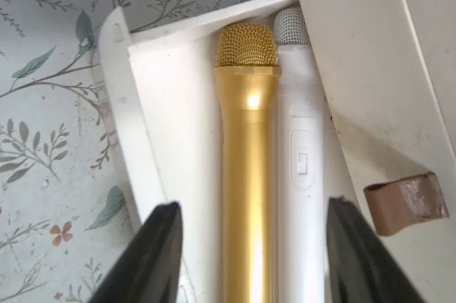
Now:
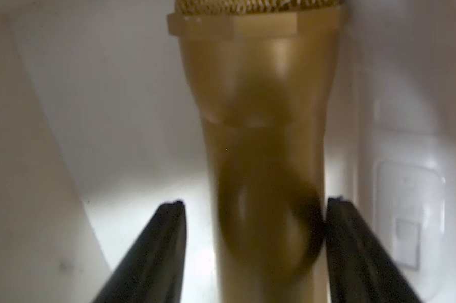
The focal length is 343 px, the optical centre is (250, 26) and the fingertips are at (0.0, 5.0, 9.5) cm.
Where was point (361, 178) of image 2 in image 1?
[284, 136]
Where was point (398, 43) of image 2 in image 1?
[298, 84]
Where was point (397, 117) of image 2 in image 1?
[298, 112]
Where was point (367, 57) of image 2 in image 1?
[286, 89]
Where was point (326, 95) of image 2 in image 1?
[275, 103]
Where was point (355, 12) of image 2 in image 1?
[282, 72]
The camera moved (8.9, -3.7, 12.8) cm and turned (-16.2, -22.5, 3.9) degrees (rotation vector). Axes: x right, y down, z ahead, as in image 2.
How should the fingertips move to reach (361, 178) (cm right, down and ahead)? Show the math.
In image 1: (284, 136)
Lens distortion: small
With the camera's turn undone = (284, 136) rotated by (16.2, 22.5, -3.9) degrees = (434, 34)
Disparity in y = 34 − 178 = -144 px
Pixels from centre = 34 − 26 = 8 px
Depth = (focal length × move down − pixels from centre × move ahead) / disparity = (343 × (-3.7) − 8 × 12.8) / (-144) = (-1269.1 − 102.4) / (-144) = -1371.5 / (-144) = 9.5 cm
Right of the camera ≈ 3.1 cm
Down from the camera ≈ 4.0 cm
Offset = (right, down, depth) − fingertips = (3.1, 4.0, 9.5) − (0.0, 5.0, 9.5) = (3.1, -1.0, 0.0) cm
Would the fingertips close on that exact spot? maybe
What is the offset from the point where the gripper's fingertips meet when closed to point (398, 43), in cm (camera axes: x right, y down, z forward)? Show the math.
In image 1: (298, 84)
Lens distortion: small, but non-square pixels can throw off triangulation
Estimated depth ≈ 8.4 cm
Right of the camera = (x − centre x) × depth / focal length = (398 − 250) × 8.4 / 343 = 3.6 cm
Down from the camera = (y − centre y) × depth / focal length = (43 − 26) × 8.4 / 343 = 0.4 cm
Offset = (right, down, depth) − fingertips = (3.6, 0.4, 8.4) − (0.0, 5.0, 9.5) = (3.6, -4.6, -1.1) cm
Would the fingertips close on that exact spot? no
